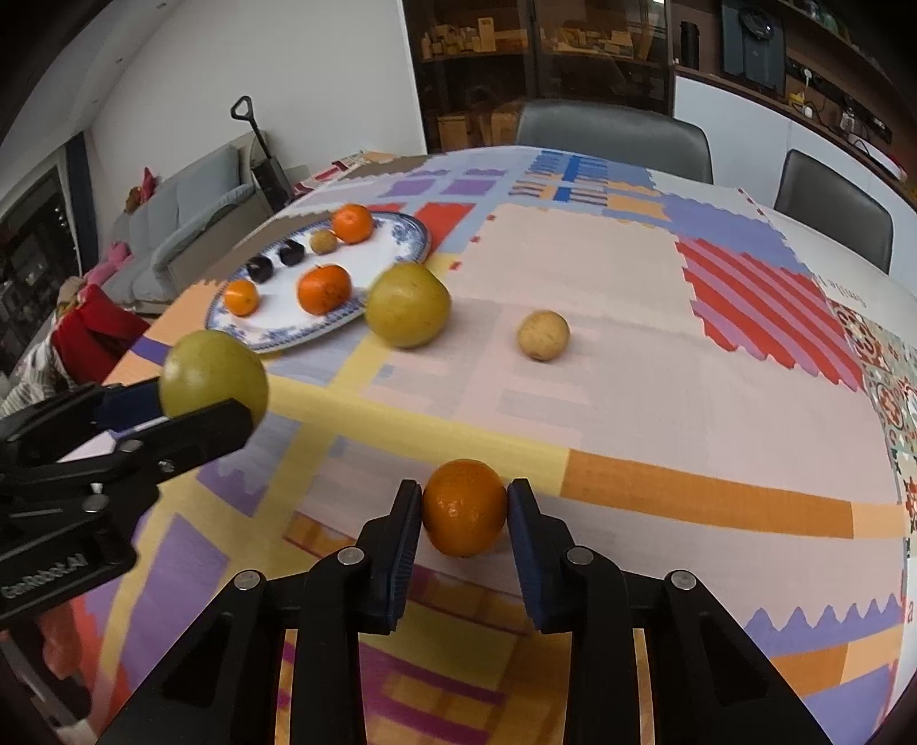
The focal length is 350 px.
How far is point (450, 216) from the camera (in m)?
0.34
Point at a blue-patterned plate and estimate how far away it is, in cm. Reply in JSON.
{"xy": [278, 324], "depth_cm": 24.4}
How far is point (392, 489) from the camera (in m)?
0.16
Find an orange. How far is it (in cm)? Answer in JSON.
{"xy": [463, 502], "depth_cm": 10.7}
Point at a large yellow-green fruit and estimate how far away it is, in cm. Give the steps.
Pixel: (408, 304)
Edges: (378, 335), (436, 277)
Span in the image = sqrt((436 - 378)^2 + (335 - 277)^2) = 82 px
Actual span ≈ 4.6 cm
Distance = focal length * actual span / span in the image = 350 * 4.6 / 82 = 19.6 cm
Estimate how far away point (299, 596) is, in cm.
6.6
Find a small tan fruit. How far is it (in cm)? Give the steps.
Pixel: (543, 334)
Edges: (525, 354), (562, 317)
Span in the image = sqrt((562 - 525)^2 + (354 - 317)^2) = 52 px
Actual span ≈ 2.8 cm
Distance = focal length * actual span / span in the image = 350 * 2.8 / 52 = 18.8 cm
